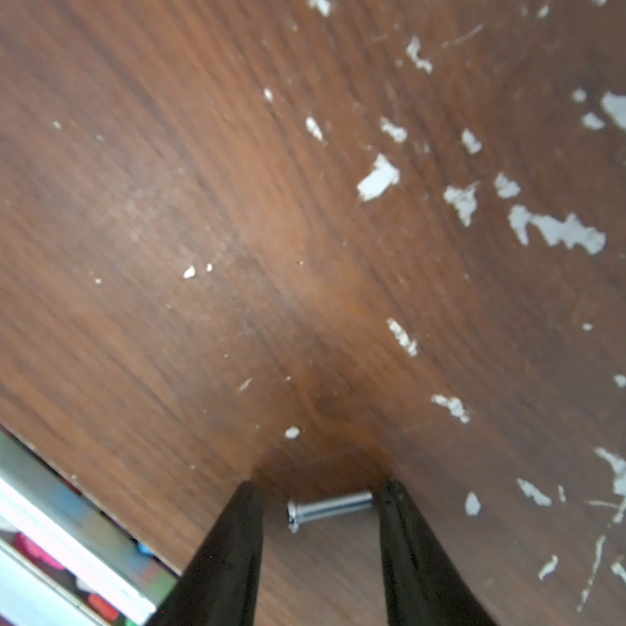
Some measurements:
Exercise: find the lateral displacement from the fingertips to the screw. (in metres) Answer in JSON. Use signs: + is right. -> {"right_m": 0.010}
